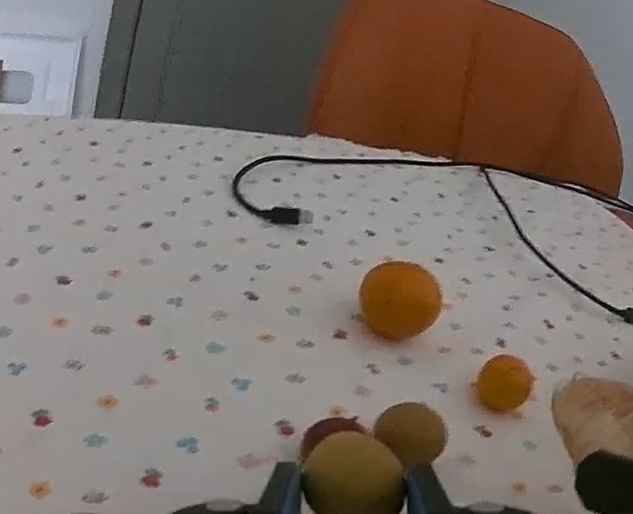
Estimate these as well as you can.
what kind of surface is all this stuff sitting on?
a white cloth with small colorful prints
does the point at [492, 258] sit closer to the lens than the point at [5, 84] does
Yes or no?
Yes
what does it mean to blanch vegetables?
boil them briefly, then cool them in ice water
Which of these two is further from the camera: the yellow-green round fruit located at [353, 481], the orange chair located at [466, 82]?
The orange chair is the farther one.
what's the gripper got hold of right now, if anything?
it looks like it has a round yellow-green fruit between its jaws.
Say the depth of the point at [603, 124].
The point at [603, 124] sits about 82.9 cm away.
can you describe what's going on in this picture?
a gripper is reaching over a table with a white patterned cloth, where there are some round fruits in orange, yellow-green and dark red. a black cable runs across the cloth, and there's a brownish-orange chair back behind it. a pale tan object and something black are at the right edge.
